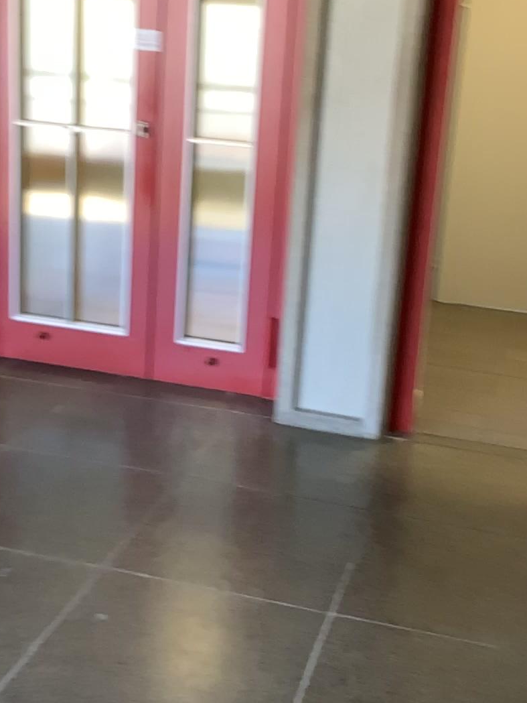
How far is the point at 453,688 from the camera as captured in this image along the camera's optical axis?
2.67 meters

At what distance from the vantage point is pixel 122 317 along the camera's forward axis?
474 cm

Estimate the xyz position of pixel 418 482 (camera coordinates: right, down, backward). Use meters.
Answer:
(0.55, 0.47, -3.86)

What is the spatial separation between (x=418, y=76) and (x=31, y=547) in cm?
212

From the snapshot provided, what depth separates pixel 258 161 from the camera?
14.3 ft

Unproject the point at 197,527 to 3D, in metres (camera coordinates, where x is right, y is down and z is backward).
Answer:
(-0.21, 0.55, -3.41)

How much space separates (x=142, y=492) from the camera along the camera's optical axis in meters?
3.63

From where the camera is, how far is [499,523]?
359 cm

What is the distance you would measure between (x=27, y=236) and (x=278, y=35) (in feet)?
4.75

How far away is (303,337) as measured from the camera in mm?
4258

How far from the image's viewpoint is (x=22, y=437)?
13.2 ft

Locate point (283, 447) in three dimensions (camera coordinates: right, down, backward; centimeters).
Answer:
(7, 36, -409)

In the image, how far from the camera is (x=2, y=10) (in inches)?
176

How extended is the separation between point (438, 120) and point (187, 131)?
104cm

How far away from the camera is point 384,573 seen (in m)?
3.21
